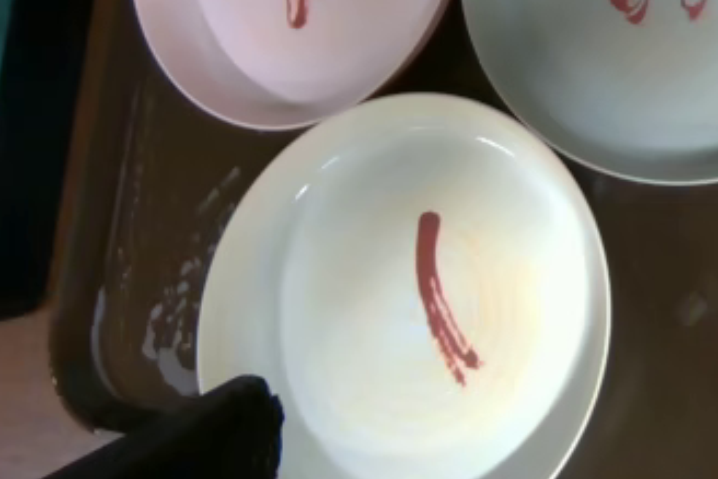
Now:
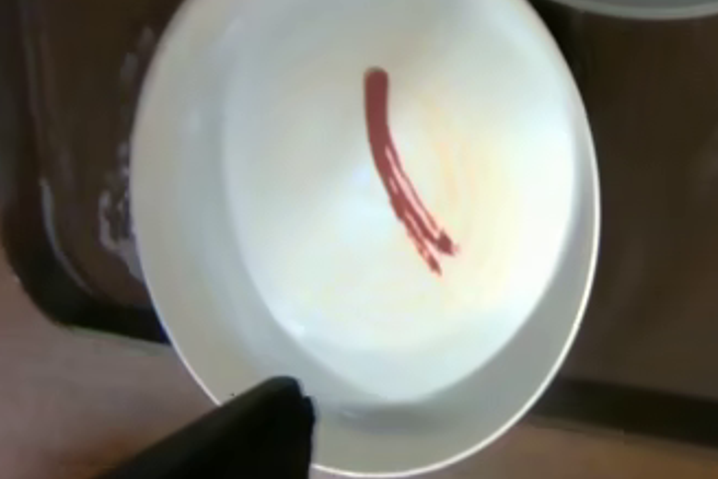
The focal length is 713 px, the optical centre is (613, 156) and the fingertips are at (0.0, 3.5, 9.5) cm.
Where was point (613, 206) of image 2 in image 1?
[616, 337]
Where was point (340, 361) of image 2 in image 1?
[360, 465]
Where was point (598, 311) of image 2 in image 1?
[596, 429]
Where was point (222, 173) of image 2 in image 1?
[280, 290]
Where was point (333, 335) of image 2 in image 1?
[357, 440]
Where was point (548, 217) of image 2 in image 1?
[562, 340]
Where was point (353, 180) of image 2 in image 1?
[397, 302]
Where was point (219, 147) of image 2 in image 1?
[282, 267]
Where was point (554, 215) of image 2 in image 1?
[568, 339]
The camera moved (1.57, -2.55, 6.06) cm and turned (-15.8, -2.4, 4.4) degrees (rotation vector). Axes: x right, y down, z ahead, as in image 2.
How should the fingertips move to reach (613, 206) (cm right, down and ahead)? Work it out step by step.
Same point in image 1: (616, 337)
Lens distortion: small
With the camera's turn undone = (616, 337) rotated by (15.8, 2.4, -4.4) degrees = (652, 135)
Shift in y = 135 - 206 = -71 px
Pixels from centre = 135 - 156 = -21 px
Depth = (focal length * move down - pixels from centre * move ahead) / shift = (713 * (-2.55) - (-21) * 6.06) / (-71) = (-1818.15 - (-127.26)) / (-71) = -1690.89 / (-71) = 23.8 cm
Right of the camera = (x - centre x) * depth / focal length = (613 - 613) * 23.8 / 713 = 0.0 cm
Down from the camera = (y - centre y) * depth / focal length = (206 - 156) * 23.8 / 713 = 1.7 cm
From the fingertips = (right, down, depth) - fingertips = (0.0, 1.7, 23.8) - (0.0, 3.5, 9.5) = (0.0, -1.8, 14.3) cm
Between the fingers? no
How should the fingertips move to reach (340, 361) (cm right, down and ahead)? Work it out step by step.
Same point in image 1: (360, 465)
Lens distortion: small
With the camera's turn undone = (360, 465) rotated by (15.8, 2.4, -4.4) degrees = (426, 265)
Shift in y = 265 - 361 = -96 px
Pixels from centre = 265 - 156 = 109 px
Depth = (focal length * move down - pixels from centre * move ahead) / shift = (713 * (-2.55) - 109 * 6.06) / (-96) = (-1818.15 - 660.54) / (-96) = -2478.69 / (-96) = 25.8 cm
Right of the camera = (x - centre x) * depth / focal length = (340 - 613) * 25.8 / 713 = -9.9 cm
Down from the camera = (y - centre y) * depth / focal length = (361 - 156) * 25.8 / 713 = 7.4 cm
From the fingertips = (right, down, depth) - fingertips = (-9.9, 7.4, 25.8) - (0.0, 3.5, 9.5) = (-9.9, 3.9, 16.3) cm
Between the fingers? no
